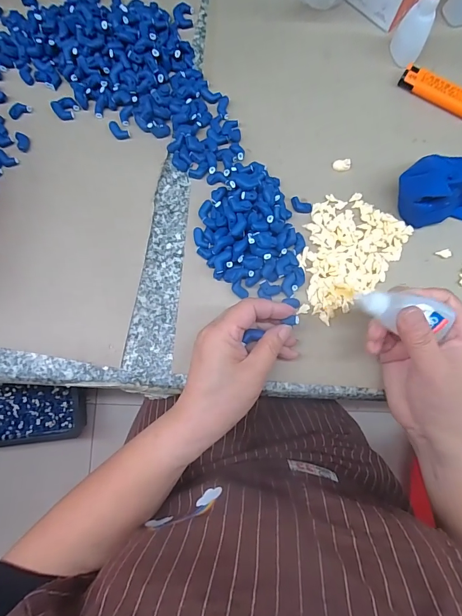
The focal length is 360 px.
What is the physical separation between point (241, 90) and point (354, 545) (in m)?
0.42

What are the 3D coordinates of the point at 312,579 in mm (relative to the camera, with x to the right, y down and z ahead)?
(43, 144, 190)

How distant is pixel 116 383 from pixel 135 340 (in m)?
0.04

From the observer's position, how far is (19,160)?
36.5 centimetres

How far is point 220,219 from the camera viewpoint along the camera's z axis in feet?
1.09

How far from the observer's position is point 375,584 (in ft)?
0.63

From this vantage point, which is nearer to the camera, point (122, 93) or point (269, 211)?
point (269, 211)

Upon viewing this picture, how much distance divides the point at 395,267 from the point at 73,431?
3.194 feet

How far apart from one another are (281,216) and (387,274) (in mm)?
114

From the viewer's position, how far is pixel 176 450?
0.26 m

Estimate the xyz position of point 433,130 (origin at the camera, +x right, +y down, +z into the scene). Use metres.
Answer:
(0.210, -0.184, 0.371)

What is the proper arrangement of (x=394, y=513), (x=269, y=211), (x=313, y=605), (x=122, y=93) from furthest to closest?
(x=122, y=93) → (x=269, y=211) → (x=394, y=513) → (x=313, y=605)

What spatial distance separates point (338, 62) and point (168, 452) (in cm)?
42.1

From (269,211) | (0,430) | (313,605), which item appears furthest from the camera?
(0,430)

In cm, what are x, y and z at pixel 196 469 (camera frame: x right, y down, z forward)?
(-3.7, 17.6, 38.9)

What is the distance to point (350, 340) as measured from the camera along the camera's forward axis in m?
0.33

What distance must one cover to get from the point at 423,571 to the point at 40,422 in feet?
3.48

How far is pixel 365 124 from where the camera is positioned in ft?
1.21

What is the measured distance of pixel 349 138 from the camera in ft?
1.21

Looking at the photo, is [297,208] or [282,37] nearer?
[297,208]

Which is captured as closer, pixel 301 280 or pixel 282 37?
pixel 301 280

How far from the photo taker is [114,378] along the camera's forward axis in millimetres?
325

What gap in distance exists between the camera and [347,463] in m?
0.43
